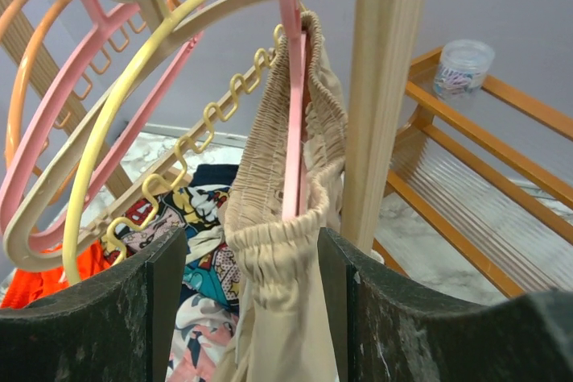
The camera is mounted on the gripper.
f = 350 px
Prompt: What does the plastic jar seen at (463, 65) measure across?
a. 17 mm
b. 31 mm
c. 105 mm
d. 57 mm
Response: d. 57 mm

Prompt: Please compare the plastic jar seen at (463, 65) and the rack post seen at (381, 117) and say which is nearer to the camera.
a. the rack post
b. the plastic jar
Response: a. the rack post

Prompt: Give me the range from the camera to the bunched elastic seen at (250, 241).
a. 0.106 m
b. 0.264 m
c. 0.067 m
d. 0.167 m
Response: d. 0.167 m

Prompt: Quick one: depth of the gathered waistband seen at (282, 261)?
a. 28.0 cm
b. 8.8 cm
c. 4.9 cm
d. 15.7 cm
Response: d. 15.7 cm

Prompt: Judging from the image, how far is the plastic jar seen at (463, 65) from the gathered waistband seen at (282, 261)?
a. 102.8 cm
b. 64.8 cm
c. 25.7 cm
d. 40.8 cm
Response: d. 40.8 cm

